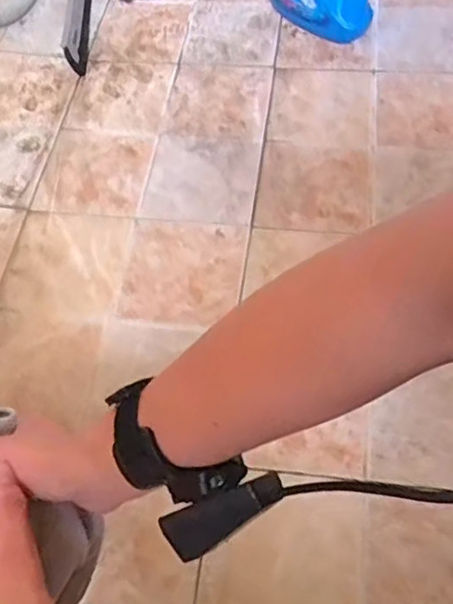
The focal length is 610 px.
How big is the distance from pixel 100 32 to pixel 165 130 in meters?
0.249

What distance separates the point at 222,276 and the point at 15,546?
43.4cm

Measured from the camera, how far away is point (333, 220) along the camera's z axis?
0.760m

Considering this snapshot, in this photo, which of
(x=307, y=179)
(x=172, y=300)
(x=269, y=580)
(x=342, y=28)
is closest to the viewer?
(x=269, y=580)

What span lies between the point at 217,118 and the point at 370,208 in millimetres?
263

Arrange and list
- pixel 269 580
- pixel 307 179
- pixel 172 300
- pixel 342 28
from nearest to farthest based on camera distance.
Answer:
pixel 269 580 < pixel 172 300 < pixel 307 179 < pixel 342 28

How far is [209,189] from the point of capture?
2.624 ft

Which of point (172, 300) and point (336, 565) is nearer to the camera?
point (336, 565)

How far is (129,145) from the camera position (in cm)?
84.4

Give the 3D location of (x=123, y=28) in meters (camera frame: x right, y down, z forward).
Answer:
(-0.168, -0.445, 0.971)

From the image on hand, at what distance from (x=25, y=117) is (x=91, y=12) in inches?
10.17

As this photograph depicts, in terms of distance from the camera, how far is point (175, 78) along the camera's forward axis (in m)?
0.910

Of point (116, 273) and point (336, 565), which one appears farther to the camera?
point (116, 273)

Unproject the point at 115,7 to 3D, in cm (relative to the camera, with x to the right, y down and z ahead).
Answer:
(-18.3, -48.6, 98.4)

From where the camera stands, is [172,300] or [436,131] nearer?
[172,300]

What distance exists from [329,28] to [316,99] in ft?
0.436

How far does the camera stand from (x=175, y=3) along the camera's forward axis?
981 mm

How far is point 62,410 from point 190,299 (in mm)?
191

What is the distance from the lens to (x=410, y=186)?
0.766 metres

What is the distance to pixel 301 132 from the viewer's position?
838 millimetres

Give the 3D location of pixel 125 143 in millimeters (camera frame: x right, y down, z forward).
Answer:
(-142, -224, 848)

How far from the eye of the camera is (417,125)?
2.714 feet

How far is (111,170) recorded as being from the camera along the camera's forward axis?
0.823m
